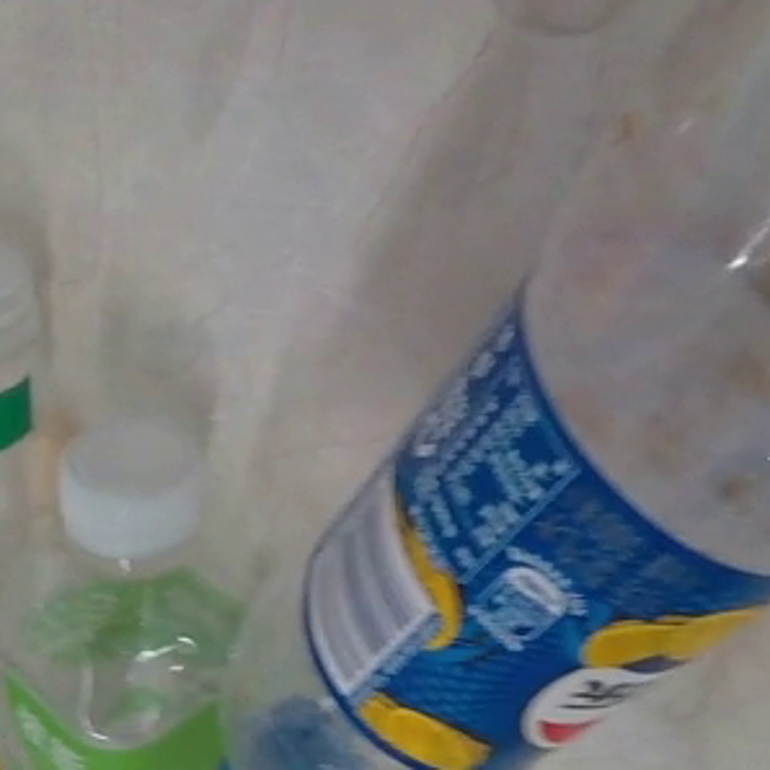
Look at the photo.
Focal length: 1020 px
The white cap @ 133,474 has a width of 31 mm.
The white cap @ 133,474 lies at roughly 232 mm from the camera.
